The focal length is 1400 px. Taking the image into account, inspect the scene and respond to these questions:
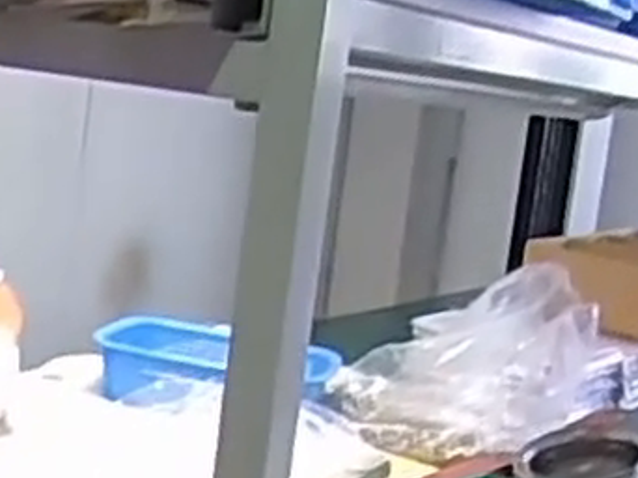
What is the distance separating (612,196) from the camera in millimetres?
2678

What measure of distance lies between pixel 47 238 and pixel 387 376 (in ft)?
3.745

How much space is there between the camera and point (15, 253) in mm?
2632

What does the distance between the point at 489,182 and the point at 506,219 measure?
0.276 ft

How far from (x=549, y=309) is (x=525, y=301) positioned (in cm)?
4.2

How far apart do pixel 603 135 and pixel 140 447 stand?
1516 millimetres

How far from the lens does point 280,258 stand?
663 millimetres

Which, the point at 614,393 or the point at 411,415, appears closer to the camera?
the point at 411,415

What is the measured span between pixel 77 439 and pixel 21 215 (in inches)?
53.02

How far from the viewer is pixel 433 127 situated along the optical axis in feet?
9.536

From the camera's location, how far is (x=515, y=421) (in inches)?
58.12

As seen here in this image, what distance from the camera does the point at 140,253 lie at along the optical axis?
2.473 m

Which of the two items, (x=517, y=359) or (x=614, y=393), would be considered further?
(x=614, y=393)

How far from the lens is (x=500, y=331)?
1.561 m

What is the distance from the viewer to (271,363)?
2.204 ft

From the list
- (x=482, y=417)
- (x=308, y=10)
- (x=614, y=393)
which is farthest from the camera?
(x=614, y=393)

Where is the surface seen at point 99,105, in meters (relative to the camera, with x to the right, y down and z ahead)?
(-0.392, -0.238, 2.481)

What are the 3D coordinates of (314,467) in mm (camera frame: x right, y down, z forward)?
(-4, 194, 1189)

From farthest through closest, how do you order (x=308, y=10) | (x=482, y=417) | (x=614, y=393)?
(x=614, y=393) → (x=482, y=417) → (x=308, y=10)

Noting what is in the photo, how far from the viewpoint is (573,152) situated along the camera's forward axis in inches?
104.88

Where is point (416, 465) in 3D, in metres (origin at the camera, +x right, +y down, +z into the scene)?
(0.100, 0.231, 1.437)

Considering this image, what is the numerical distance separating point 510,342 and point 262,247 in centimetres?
92.1
